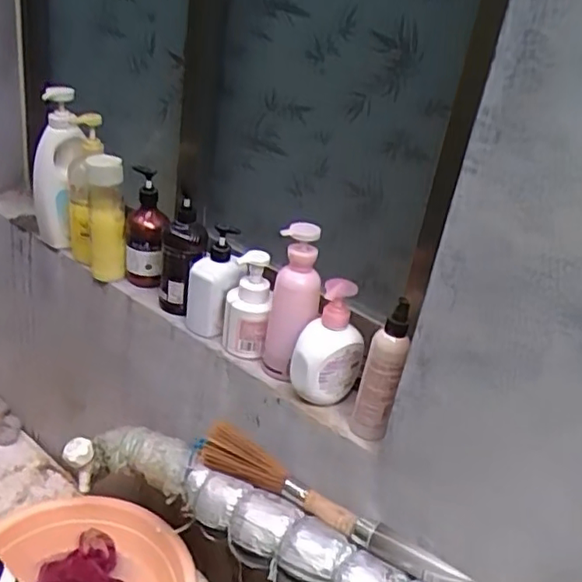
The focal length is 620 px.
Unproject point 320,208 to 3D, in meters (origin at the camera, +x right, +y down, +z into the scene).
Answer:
(0.043, -0.120, 0.904)

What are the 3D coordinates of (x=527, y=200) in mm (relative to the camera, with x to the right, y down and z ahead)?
(213, -82, 557)

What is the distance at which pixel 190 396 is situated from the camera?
1.00 meters

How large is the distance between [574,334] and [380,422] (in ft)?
0.97

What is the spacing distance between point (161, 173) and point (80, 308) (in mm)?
295

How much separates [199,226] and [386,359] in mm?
389

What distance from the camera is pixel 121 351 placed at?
42.83 inches

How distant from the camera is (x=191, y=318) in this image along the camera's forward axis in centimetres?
97.5

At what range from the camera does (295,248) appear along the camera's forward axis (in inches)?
32.08

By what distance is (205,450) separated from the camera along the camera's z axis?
926mm

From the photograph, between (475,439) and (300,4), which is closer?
(475,439)

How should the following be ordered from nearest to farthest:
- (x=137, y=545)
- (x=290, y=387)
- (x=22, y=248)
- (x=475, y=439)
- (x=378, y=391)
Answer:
(x=475, y=439)
(x=378, y=391)
(x=290, y=387)
(x=137, y=545)
(x=22, y=248)

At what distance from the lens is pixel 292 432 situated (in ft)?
2.90

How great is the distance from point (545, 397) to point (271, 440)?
418 mm

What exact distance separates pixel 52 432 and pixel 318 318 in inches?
33.50

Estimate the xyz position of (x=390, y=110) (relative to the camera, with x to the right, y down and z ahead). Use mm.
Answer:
(128, -231, 795)

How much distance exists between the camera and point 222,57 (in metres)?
0.91

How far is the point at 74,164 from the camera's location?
1038mm

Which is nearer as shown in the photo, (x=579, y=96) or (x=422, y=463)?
(x=579, y=96)

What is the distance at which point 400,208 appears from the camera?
81.5 centimetres

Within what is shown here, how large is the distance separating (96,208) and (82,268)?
133 millimetres

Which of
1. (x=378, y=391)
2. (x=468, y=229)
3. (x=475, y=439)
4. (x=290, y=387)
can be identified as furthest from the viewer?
(x=290, y=387)

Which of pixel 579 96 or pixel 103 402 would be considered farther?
pixel 103 402
